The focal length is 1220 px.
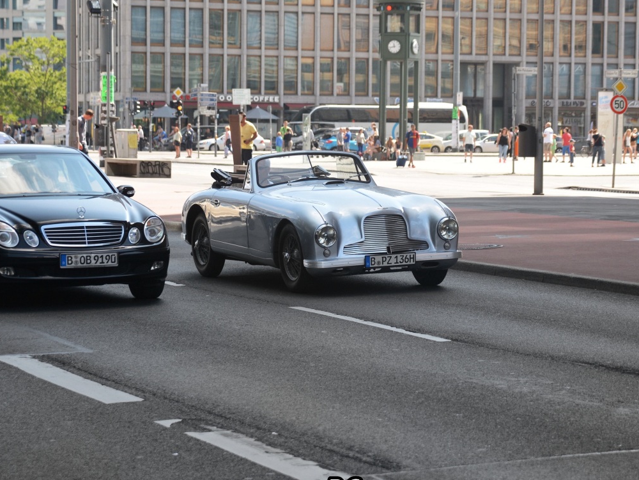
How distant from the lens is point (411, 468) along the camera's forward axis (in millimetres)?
5258

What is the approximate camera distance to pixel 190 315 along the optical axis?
10.4 m

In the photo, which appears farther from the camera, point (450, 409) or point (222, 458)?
point (450, 409)

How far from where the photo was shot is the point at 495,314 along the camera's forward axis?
34.6 feet

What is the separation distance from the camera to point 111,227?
1086cm

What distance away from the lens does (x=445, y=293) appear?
1209 centimetres

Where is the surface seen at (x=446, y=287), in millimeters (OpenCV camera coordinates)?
(1312, 486, 12646)

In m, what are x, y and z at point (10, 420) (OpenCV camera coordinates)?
(-1.57, 0.92, 6.27)

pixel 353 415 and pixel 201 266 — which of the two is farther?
pixel 201 266

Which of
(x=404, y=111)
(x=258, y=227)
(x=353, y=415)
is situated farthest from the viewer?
(x=404, y=111)

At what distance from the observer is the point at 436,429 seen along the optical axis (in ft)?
19.8

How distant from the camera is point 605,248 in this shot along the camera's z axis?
15828 mm

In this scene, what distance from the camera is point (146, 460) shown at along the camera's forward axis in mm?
5438

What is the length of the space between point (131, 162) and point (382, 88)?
87.1 ft

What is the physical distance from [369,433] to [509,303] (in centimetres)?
564

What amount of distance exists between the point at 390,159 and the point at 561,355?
178ft

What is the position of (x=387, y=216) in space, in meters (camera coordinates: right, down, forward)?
(0.66, -0.22, 11.78)

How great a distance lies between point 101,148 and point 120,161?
9.98 m

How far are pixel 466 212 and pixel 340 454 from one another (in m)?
17.9

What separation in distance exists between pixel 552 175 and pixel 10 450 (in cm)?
4014

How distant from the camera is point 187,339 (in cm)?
907

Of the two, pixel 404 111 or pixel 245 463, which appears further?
pixel 404 111

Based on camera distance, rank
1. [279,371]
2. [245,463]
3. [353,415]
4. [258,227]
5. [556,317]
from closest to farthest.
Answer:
[245,463] < [353,415] < [279,371] < [556,317] < [258,227]
